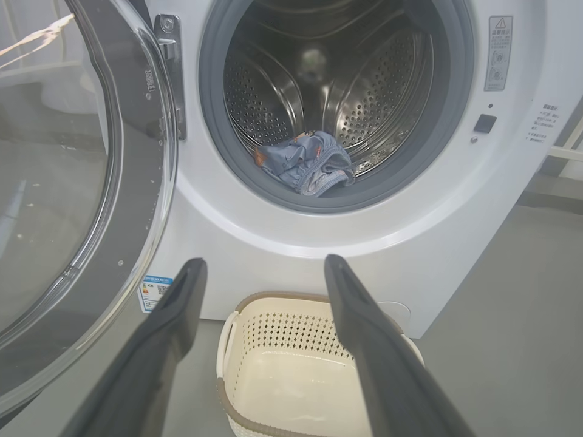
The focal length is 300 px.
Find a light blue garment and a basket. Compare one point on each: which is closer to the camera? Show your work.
Light blue garment: at (307, 161), depth ~ 43.9 cm
Basket: at (288, 381), depth ~ 53.4 cm
Compare the depths: 43.9 < 53.4
Closer: light blue garment
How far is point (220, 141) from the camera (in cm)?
39.0
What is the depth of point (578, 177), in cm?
123.9
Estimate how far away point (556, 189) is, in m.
1.236
